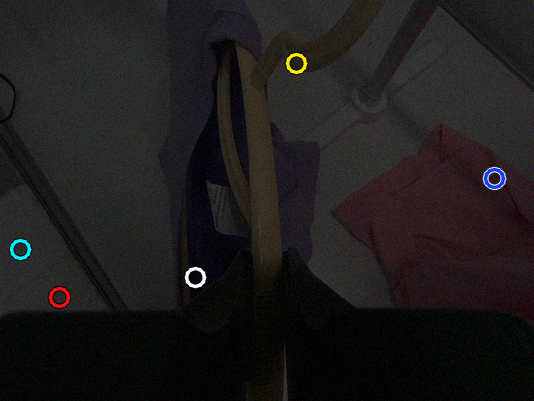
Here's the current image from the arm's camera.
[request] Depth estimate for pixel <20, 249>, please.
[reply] 42.4 cm
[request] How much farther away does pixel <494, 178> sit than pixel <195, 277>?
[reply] 26.7 cm
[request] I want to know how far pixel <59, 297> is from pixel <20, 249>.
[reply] 8.6 cm
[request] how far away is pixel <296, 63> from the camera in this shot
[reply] 11.7 cm
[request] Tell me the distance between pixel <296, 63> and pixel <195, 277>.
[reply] 14.1 cm
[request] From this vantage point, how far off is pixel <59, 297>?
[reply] 41.0 cm
